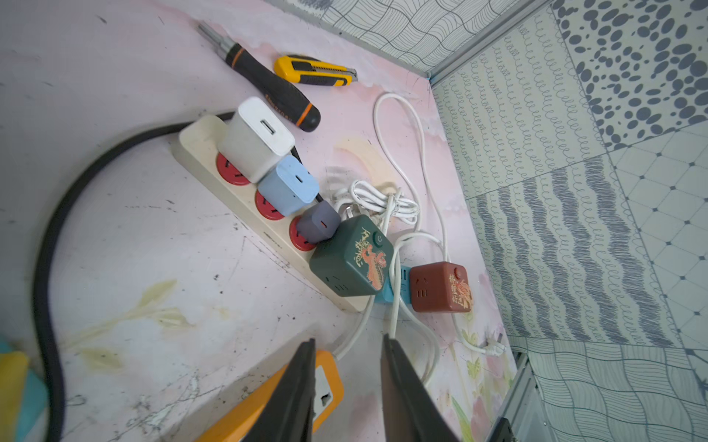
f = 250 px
If a scanner read this picture from top to bottom, which of the pale blue charger at (x=288, y=188) or the dark green cube adapter would get scanned last?
A. the dark green cube adapter
B. the pale blue charger
Answer: A
Is nudging the white charger block at (x=256, y=140) to the right in the camera frame the way to close the gap between it and the gripper?
A. no
B. yes
Answer: B
